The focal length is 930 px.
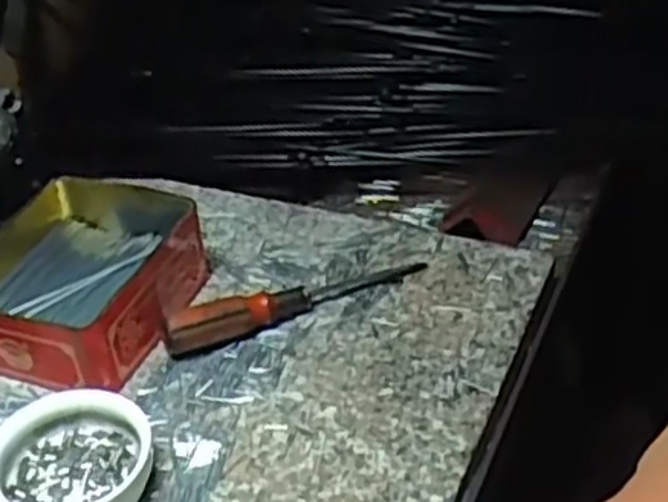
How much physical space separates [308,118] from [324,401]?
0.252 m

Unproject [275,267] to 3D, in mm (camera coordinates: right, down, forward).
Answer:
(-34, 10, 541)

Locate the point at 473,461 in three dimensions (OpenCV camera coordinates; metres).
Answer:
(0.063, 0.096, 0.420)

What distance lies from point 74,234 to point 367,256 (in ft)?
0.596

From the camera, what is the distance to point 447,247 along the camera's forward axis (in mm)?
548

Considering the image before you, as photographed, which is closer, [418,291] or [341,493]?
[341,493]

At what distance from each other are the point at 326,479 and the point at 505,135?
0.287 meters

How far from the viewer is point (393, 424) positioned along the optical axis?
1.429 feet

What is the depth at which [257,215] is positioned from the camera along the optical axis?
1.932 feet

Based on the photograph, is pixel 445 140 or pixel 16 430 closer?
pixel 16 430

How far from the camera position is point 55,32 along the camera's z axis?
0.775 meters

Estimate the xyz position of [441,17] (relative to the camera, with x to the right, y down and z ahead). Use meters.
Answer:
(0.074, -0.161, 0.656)

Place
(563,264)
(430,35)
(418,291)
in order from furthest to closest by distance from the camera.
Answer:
(430,35) > (563,264) > (418,291)

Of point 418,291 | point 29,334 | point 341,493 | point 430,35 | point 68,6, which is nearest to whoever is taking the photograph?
point 341,493

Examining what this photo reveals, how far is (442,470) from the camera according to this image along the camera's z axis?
41.1 centimetres

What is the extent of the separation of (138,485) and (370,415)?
11.5 centimetres

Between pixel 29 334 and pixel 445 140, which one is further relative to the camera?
pixel 445 140

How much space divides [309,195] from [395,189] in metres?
0.060

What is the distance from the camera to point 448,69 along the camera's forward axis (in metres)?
0.637

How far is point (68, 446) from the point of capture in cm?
42.2

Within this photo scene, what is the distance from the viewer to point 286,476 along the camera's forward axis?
0.414 meters

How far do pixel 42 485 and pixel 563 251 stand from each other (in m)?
0.339

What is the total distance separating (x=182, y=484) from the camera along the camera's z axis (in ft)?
1.347
